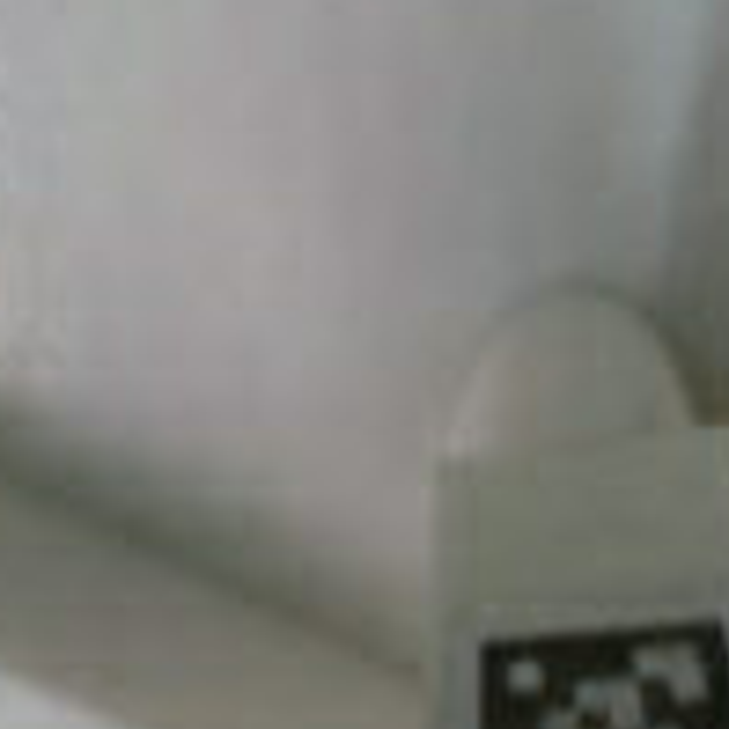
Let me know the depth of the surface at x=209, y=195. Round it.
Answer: Around 0.14 m.
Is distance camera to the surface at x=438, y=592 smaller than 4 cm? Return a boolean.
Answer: False
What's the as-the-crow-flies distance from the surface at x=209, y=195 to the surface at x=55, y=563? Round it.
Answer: ~0.03 m
